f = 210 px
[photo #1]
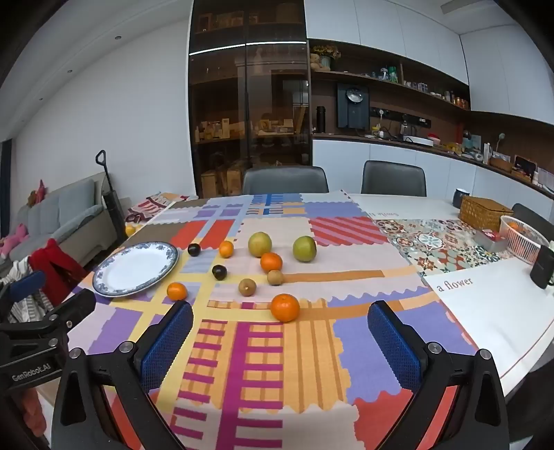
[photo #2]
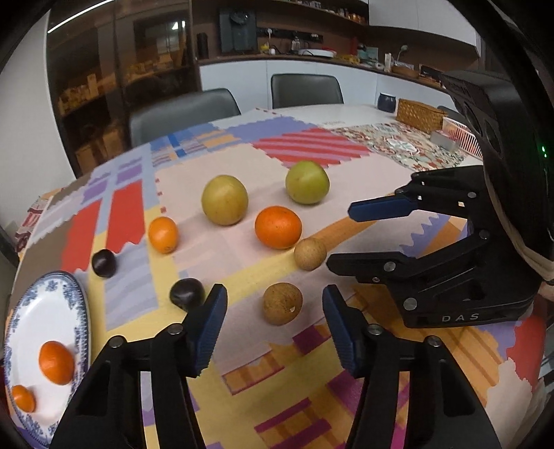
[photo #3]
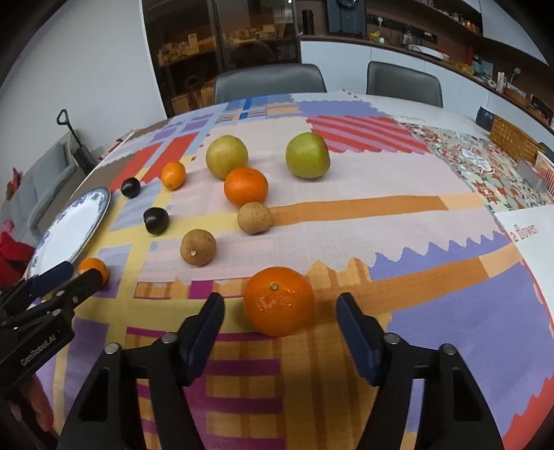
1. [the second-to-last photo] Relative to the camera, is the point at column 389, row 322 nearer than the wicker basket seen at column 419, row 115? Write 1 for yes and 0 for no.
1
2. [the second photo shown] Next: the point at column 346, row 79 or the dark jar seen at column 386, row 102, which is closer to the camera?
It looks like the dark jar seen at column 386, row 102 is nearer.
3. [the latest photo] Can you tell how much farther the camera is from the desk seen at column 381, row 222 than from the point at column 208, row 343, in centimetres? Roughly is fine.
by 9 centimeters
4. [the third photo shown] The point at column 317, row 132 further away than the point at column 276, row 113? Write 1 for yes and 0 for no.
0
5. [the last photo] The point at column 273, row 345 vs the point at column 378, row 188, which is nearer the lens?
It's the point at column 273, row 345.
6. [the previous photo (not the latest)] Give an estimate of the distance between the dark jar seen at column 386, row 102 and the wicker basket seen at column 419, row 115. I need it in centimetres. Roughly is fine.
Roughly 25 centimeters in a straight line.
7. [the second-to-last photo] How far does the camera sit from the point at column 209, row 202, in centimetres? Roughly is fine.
Maybe 19 centimeters.
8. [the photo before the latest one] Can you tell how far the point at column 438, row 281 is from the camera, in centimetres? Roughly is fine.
About 9 centimeters from the camera.
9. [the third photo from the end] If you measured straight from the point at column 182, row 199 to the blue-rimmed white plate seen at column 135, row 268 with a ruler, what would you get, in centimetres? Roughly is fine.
The distance is about 137 centimeters.
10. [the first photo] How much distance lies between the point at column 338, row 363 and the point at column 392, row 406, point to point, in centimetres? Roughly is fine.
Estimated: 9 centimeters.
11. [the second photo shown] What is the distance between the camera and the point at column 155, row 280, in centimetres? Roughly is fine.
Its depth is about 17 centimeters.
